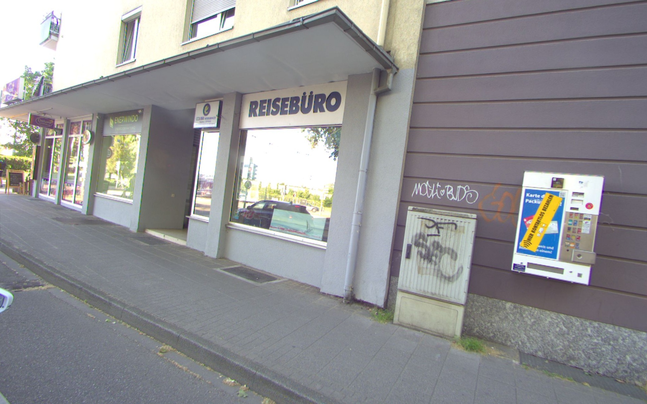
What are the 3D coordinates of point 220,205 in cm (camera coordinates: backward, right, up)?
(-652, -205, 11)

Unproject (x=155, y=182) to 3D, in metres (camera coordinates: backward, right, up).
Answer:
(-8.68, -4.43, 0.71)

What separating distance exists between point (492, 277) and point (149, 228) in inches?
320

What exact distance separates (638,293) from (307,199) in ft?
25.3

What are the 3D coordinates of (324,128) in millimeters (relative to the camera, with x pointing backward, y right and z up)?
(-5339, -14, 1284)

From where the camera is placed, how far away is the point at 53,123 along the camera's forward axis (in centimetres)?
1215

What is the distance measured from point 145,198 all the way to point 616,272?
9196 mm

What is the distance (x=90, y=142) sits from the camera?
10.6m

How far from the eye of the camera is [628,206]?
329 centimetres

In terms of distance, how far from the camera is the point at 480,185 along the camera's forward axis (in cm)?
391

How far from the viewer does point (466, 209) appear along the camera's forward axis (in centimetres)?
399

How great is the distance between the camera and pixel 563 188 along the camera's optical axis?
10.8ft

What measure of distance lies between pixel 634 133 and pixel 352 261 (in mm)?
3259

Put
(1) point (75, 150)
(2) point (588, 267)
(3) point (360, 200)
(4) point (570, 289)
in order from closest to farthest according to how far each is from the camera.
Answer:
(2) point (588, 267)
(4) point (570, 289)
(3) point (360, 200)
(1) point (75, 150)

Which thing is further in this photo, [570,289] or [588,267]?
[570,289]

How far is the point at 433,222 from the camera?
12.5 feet

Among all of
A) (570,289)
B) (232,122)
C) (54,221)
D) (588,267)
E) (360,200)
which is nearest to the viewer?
(588,267)

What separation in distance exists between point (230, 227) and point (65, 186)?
10.0 m

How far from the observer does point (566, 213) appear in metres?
3.30

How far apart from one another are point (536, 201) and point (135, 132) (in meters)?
9.52

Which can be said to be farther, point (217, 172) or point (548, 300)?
point (217, 172)

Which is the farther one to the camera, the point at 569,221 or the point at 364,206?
the point at 364,206

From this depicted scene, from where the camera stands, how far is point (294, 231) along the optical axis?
5745mm
